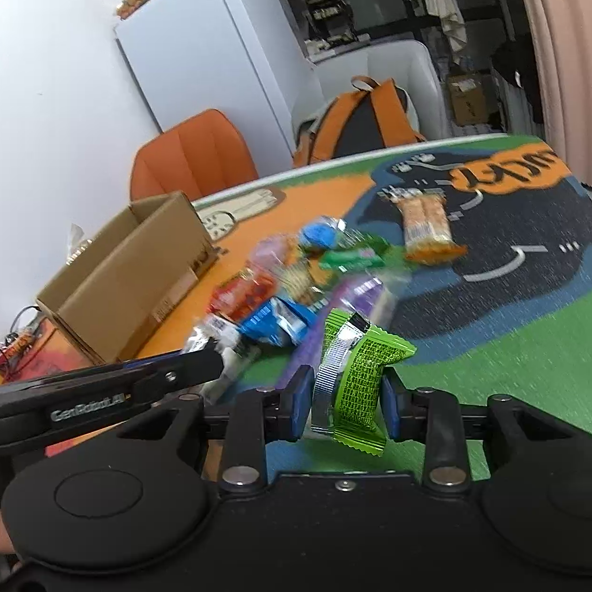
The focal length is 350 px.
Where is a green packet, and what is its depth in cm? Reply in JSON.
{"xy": [364, 258], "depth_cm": 29.0}
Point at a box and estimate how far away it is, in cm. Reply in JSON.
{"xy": [107, 300], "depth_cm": 29.6}
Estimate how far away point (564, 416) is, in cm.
15.8
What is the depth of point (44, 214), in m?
0.759
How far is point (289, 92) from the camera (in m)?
1.132
